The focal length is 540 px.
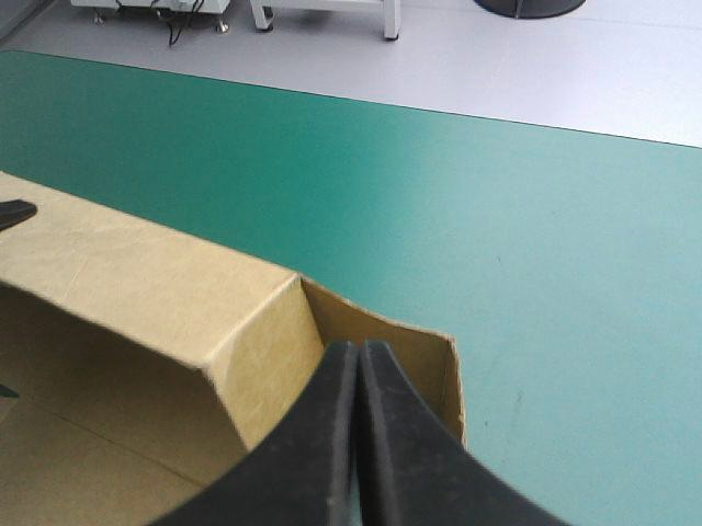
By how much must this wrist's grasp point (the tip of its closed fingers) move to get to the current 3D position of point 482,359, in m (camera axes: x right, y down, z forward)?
(0.119, 0.079, 0.372)

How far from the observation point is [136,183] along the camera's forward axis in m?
0.677

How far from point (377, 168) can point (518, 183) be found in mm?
164

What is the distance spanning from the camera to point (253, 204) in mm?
638

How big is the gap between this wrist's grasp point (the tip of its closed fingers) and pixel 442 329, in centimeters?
40.8

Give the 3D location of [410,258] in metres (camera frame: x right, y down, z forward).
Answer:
(0.064, 0.022, 0.570)

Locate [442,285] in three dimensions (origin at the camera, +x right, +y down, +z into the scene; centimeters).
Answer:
(9.3, 4.8, 54.6)

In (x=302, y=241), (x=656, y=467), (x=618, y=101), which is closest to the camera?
(x=656, y=467)

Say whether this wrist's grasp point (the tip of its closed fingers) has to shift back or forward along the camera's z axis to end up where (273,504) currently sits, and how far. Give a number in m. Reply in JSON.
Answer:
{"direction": "back", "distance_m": 0.060}

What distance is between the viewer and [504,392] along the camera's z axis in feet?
1.555

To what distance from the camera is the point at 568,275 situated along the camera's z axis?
0.540 m

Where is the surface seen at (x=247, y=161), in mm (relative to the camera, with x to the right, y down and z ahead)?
(-130, -96, 685)

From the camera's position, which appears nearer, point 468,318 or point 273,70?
point 468,318

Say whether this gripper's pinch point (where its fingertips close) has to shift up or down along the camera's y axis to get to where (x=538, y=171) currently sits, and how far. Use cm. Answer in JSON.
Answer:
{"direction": "up", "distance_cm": 10.8}

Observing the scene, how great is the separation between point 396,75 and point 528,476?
75.14 inches

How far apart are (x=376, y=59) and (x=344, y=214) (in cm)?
176.0

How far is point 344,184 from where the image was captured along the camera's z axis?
644 millimetres

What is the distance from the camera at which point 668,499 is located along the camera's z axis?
0.412m

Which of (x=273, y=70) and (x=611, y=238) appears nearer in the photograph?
(x=611, y=238)

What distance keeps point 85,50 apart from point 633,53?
223.1cm

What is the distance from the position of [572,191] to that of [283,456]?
1.954ft

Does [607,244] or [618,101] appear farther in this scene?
[618,101]

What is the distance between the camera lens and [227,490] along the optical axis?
6.5cm

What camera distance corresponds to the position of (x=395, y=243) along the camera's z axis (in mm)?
583

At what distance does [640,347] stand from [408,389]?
469mm

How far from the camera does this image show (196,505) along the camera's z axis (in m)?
0.062

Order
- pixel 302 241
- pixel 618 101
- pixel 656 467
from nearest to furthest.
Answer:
pixel 656 467
pixel 302 241
pixel 618 101
